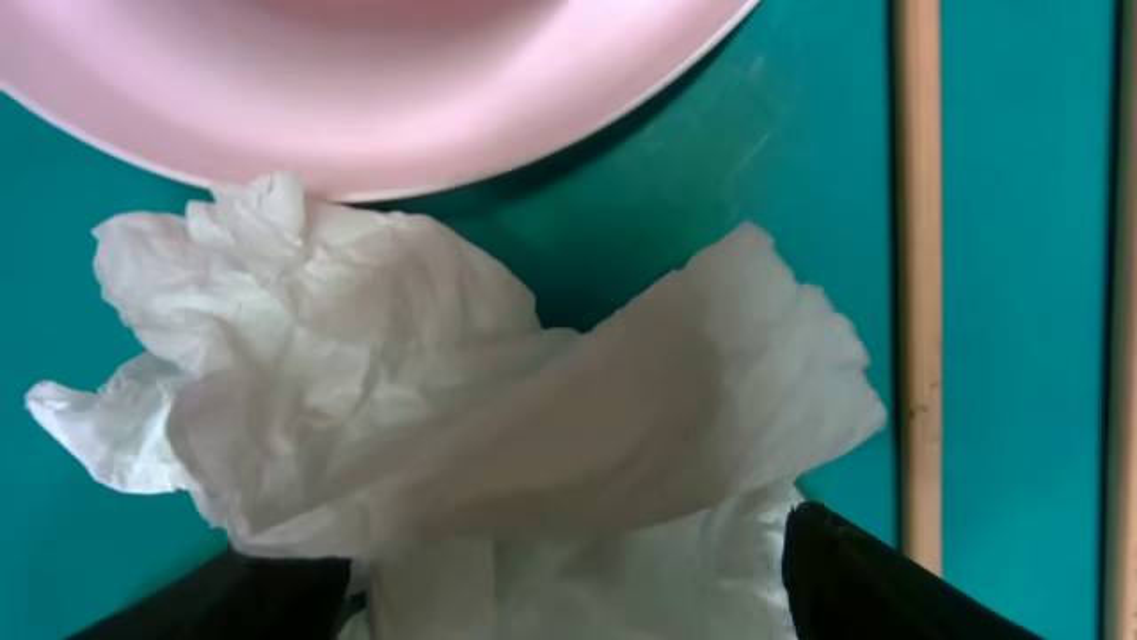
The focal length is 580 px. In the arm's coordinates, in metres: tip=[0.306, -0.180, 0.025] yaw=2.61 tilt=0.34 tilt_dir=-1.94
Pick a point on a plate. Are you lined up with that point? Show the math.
Plate: pixel (356, 89)
Spot straight below the gripper: (573, 464)
Error right in the picture ≈ -0.040 m
Error up in the picture ≈ 0.074 m
Picture right, in the arm's axes = (cos(yaw), sin(yaw)) = (cos(2.61), sin(2.61)) = (-0.862, 0.507)
Picture up, in the arm's axes = (-sin(yaw), cos(yaw)) = (-0.507, -0.862)
Move = error right * picture right + error up * picture up = -0.040 * (-0.862, 0.507) + 0.074 * (-0.507, -0.862) = (-0.003, -0.084) m
Goal = tip + move = (0.306, -0.180) + (-0.003, -0.084) = (0.303, -0.264) m
Distance to move = sqrt((-0.003)^2 + (-0.084)^2) = 0.084 m
Lined up (within 0.02 m)? 0.084 >= 0.02, so no
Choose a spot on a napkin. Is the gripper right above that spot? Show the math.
Napkin: pixel (480, 427)
Spot straight below the gripper: (573, 464)
Error right in the picture ≈ -0.009 m
Error up in the picture ≈ 0.023 m
Picture right, in the arm's axes = (cos(yaw), sin(yaw)) = (cos(2.61), sin(2.61)) = (-0.862, 0.507)
Picture up, in the arm's axes = (-sin(yaw), cos(yaw)) = (-0.507, -0.862)
Move = error right * picture right + error up * picture up = -0.009 * (-0.862, 0.507) + 0.023 * (-0.507, -0.862) = (-0.004, -0.024) m
Goal = tip + move = (0.306, -0.180) + (-0.004, -0.024) = (0.302, -0.204) m
Distance to move = sqrt((-0.004)^2 + (-0.024)^2) = 0.024 m
Lined up (within 0.02 m)? 0.024 >= 0.02, so no
